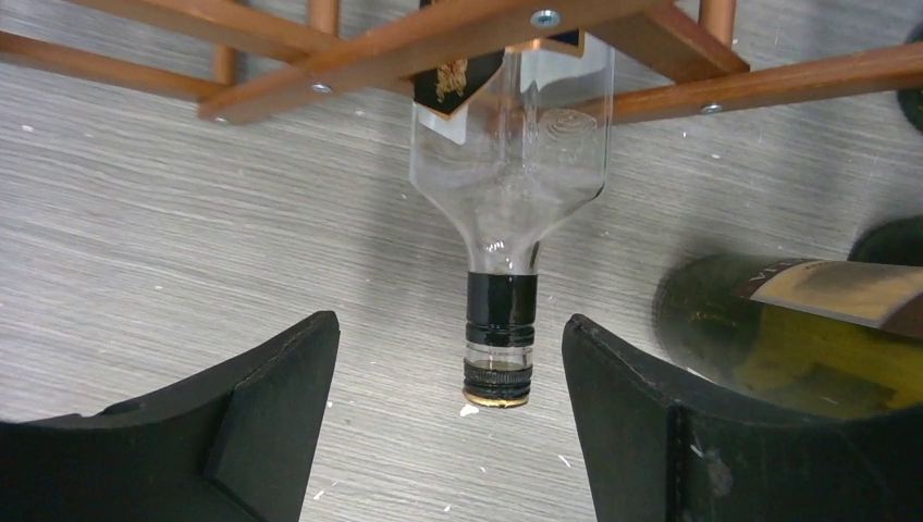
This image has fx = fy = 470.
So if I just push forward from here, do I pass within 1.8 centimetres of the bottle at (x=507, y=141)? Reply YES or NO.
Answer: NO
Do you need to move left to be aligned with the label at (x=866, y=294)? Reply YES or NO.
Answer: NO
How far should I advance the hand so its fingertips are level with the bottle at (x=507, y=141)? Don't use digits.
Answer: six centimetres
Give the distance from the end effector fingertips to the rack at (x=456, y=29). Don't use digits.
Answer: nine centimetres
